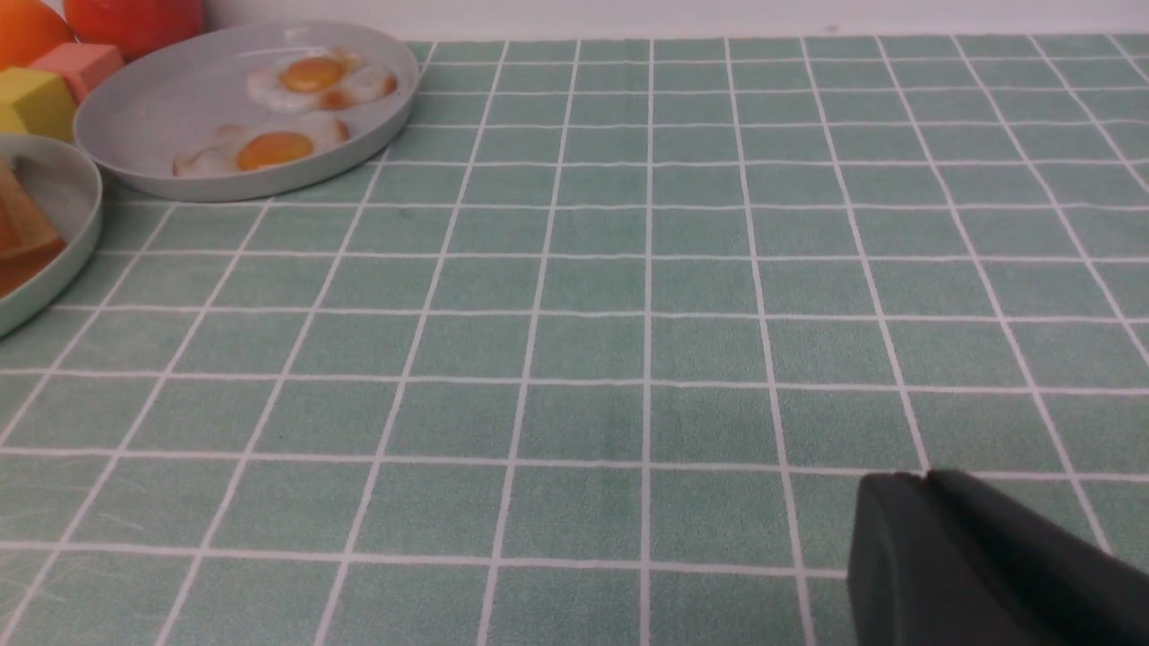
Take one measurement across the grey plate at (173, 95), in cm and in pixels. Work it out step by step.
Actual span ≈ 18.2 cm
Opposite edges: (81, 148), (418, 75)
Span in the image = √((418 - 81)² + (148 - 75)²) = 345 px
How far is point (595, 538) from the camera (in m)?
0.266
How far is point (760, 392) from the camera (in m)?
0.309
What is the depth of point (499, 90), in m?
0.494
